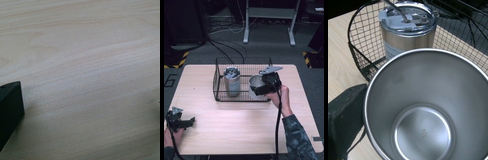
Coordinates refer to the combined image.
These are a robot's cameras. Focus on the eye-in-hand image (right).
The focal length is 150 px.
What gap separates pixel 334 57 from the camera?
16.02 inches

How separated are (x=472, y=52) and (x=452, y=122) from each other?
1.252 ft

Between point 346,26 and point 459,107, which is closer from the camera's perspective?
point 459,107

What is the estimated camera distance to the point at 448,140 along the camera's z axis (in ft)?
0.341

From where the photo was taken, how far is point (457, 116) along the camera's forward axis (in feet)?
0.342

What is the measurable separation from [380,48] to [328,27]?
19.6cm

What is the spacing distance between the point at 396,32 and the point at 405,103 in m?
0.122

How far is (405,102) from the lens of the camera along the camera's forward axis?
11.2cm

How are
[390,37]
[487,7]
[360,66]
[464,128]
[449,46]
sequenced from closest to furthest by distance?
[464,128] → [390,37] → [360,66] → [449,46] → [487,7]

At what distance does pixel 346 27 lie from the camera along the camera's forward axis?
1.585 feet

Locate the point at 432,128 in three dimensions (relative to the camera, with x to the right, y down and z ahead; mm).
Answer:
(19, 38, 110)

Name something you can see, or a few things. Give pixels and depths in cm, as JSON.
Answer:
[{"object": "steel cup", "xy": [433, 107], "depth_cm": 11.8}]

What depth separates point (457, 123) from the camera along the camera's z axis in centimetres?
10.4

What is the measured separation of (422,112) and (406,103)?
0.015 meters

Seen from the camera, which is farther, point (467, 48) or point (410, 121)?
point (467, 48)

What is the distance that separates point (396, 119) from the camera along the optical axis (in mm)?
111

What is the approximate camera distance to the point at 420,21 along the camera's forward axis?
226 mm

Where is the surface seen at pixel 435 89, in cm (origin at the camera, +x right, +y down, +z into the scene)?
(2.1, 0.7, 11.1)
